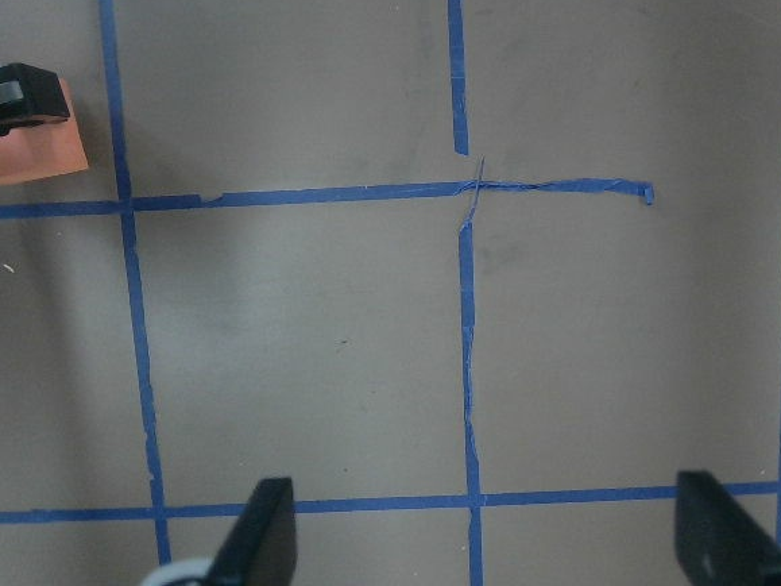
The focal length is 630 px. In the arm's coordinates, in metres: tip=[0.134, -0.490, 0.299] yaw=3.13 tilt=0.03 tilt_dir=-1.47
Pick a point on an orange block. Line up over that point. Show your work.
Orange block: at (46, 150)
Spot straight below the gripper: (456, 312)
Offset right in the image ≈ -0.255 m
Offset up in the image ≈ 0.117 m
Image right, in the arm's axes = (cos(yaw), sin(yaw)) = (cos(3.13), sin(3.13)) = (-1.000, 0.012)
Image up, in the arm's axes = (-sin(yaw), cos(yaw)) = (-0.012, -1.000)
Move = offset right × image right + offset up × image up = -0.255 × (-1.000, 0.012) + 0.117 × (-0.012, -1.000) = (0.254, -0.120) m
Target = tip + move = (0.134, -0.490) + (0.254, -0.120) = (0.388, -0.610) m
Length of the move = √(0.254² + (-0.120)²) = 0.281 m
Lined up to begin with (within 0.02 m)? 0.281 ≥ 0.02, so no
